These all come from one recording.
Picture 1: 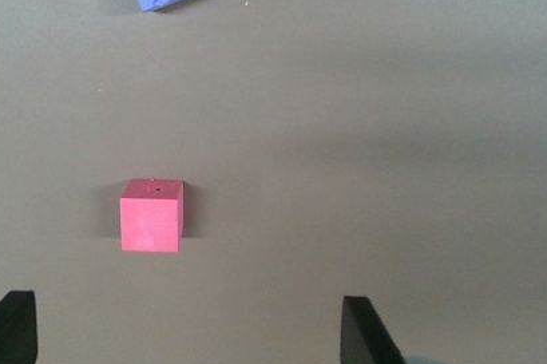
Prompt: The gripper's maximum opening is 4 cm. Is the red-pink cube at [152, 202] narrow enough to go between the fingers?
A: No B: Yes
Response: A

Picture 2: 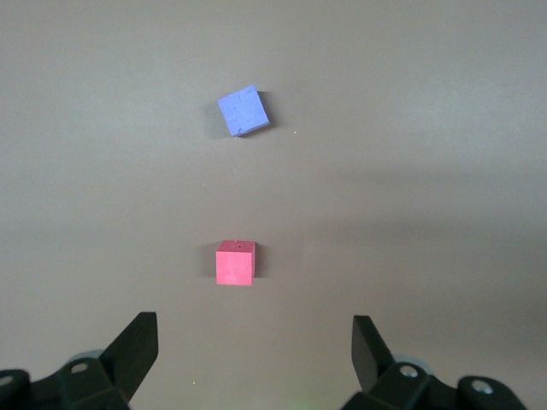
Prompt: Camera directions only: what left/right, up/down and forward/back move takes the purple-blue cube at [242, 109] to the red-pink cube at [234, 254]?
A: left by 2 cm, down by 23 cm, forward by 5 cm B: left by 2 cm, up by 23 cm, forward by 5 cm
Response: A

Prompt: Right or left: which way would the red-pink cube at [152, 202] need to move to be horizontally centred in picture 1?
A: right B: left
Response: A

